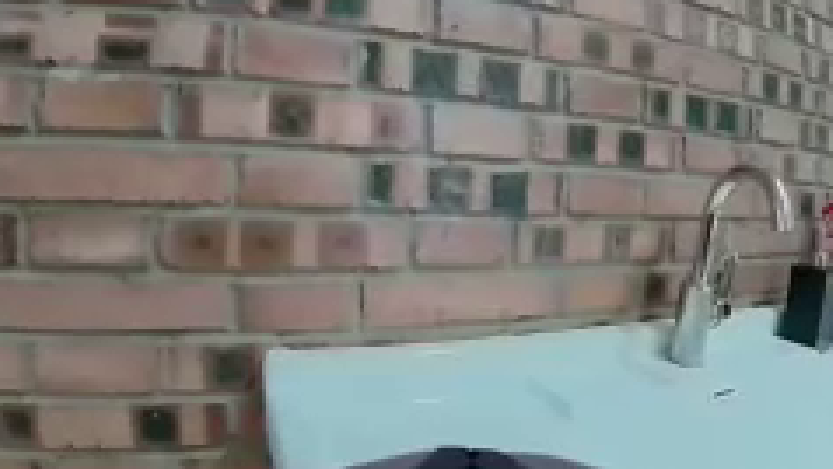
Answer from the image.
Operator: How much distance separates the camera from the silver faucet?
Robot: 624 mm
